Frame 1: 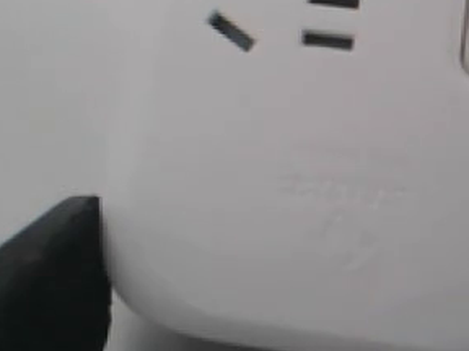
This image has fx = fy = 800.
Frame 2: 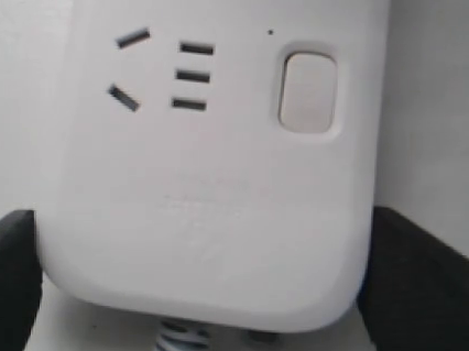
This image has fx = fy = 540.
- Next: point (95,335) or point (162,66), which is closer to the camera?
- Point (162,66).
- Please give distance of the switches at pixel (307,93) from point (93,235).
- Approximately 51 mm.
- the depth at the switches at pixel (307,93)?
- Approximately 110 mm.
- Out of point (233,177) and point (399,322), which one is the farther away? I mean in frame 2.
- Point (233,177).
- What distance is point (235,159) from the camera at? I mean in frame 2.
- Approximately 107 mm.
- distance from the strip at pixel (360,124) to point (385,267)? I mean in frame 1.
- Approximately 19 mm.
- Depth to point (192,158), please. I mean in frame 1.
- Approximately 107 mm.
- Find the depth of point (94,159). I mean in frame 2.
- Approximately 105 mm.
